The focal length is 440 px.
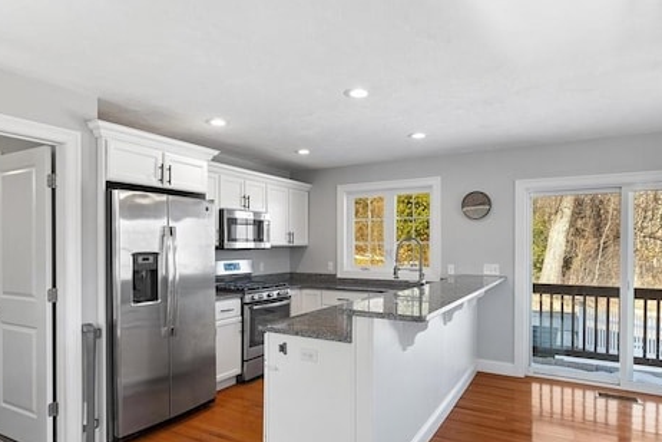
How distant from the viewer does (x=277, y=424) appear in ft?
8.00

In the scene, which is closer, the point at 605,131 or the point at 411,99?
the point at 411,99

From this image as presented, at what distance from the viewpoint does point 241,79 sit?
2.72 metres

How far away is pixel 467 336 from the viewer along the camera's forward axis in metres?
4.14

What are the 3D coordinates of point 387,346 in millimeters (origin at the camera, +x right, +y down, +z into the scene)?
(303, 678, 2313)

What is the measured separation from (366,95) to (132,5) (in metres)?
1.56

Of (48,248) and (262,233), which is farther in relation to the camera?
(262,233)

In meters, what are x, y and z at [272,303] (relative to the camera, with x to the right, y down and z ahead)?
(-0.61, 0.87, 4.51)

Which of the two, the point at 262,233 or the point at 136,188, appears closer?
the point at 136,188

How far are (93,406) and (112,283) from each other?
81cm

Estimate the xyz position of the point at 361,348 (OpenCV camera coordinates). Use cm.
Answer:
(15, 64, 217)

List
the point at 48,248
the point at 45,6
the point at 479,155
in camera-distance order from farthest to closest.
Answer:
the point at 479,155 > the point at 48,248 > the point at 45,6

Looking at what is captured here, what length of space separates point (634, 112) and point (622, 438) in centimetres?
238

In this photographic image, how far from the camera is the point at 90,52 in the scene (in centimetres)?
231

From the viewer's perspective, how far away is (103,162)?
9.47ft

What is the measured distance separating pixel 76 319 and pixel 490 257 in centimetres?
380

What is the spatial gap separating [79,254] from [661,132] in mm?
4769

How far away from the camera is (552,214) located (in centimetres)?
456

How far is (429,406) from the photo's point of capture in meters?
3.01

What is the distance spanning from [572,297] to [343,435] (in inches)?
143

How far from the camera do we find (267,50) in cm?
232

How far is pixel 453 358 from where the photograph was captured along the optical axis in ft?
11.9

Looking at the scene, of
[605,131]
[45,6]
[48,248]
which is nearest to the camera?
[45,6]
